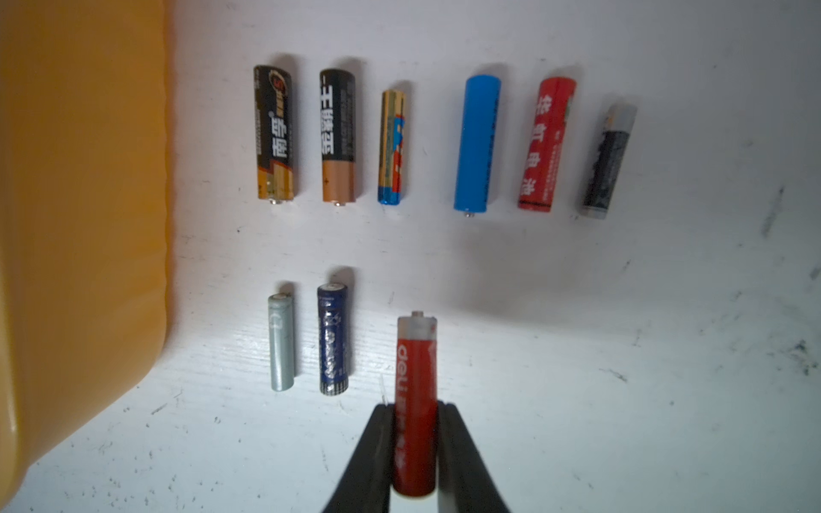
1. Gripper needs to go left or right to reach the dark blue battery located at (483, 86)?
Confirmed: right.
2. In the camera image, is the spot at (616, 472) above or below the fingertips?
The spot at (616, 472) appears below the fingertips in the camera image.
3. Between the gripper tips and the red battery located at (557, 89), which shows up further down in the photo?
In the photo, the gripper tips appear further down.
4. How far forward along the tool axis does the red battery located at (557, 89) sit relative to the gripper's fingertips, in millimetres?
The red battery located at (557, 89) is 60 millimetres ahead.
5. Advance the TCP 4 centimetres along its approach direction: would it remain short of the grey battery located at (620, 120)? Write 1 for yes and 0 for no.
1
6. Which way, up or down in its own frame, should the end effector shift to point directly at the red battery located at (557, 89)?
In the gripper frame, pointing straight at the red battery located at (557, 89) requires the gripper to move up.
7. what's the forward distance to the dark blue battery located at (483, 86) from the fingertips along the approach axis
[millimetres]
Roughly 61 millimetres ahead of the tips.
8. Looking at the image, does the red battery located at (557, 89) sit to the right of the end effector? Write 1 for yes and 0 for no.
1
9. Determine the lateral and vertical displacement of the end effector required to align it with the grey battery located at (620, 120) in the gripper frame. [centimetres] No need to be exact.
The sideways and vertical offset from the gripper's axis to the grey battery located at (620, 120) is 8 centimetres right and 8 centimetres up.
